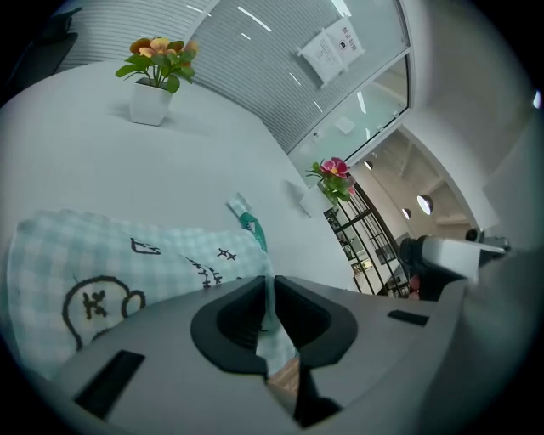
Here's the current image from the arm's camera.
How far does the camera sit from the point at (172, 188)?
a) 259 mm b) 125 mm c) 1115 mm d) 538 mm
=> b
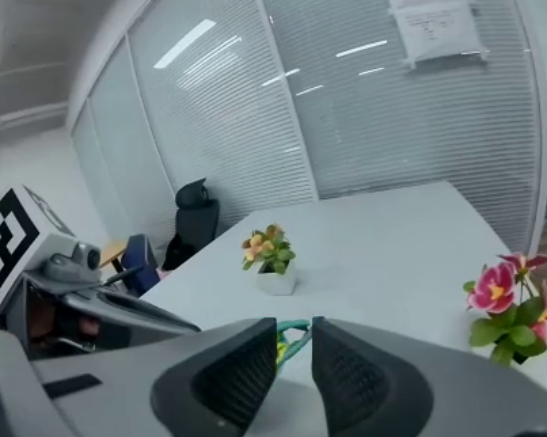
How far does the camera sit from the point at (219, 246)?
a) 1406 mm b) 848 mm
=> b
